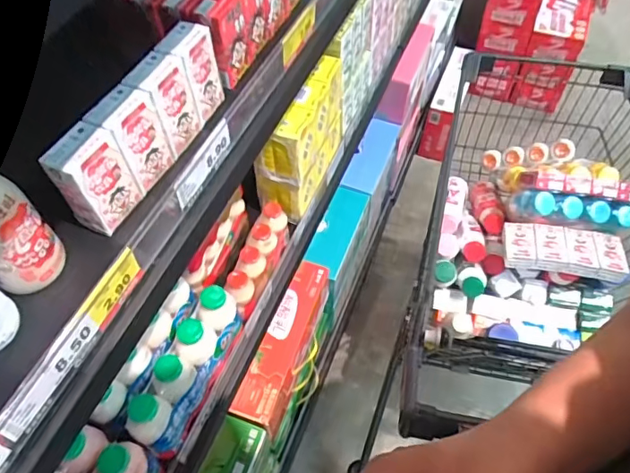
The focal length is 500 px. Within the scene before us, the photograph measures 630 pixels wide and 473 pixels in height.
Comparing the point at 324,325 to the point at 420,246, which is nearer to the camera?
the point at 324,325

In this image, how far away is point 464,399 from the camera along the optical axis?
4.462 feet

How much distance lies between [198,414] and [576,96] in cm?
93.9

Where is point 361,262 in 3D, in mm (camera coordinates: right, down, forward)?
(126, 70, 1360)

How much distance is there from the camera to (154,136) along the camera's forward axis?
0.44m

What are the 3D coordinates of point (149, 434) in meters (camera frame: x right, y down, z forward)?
(-0.193, 0.230, 0.580)

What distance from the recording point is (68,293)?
0.43 m

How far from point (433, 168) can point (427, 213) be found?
20.2cm

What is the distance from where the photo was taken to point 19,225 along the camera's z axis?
0.36m

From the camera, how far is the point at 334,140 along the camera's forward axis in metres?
0.88

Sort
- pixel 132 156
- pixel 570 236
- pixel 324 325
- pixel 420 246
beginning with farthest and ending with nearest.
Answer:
pixel 420 246, pixel 324 325, pixel 570 236, pixel 132 156

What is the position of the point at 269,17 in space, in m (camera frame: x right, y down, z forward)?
(-0.052, -0.252, 0.571)

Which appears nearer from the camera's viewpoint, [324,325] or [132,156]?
[132,156]

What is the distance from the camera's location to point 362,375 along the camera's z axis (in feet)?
4.61

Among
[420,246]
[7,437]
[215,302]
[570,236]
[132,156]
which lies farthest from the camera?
[420,246]

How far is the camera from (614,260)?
0.85 meters

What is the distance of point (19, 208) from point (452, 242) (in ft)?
2.57

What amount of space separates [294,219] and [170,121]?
41.1cm

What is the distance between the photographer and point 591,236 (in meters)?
0.89

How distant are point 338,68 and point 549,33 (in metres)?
1.24

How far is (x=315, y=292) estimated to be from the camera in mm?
1017

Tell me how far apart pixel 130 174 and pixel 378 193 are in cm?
110.6

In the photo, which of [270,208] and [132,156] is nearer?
[132,156]
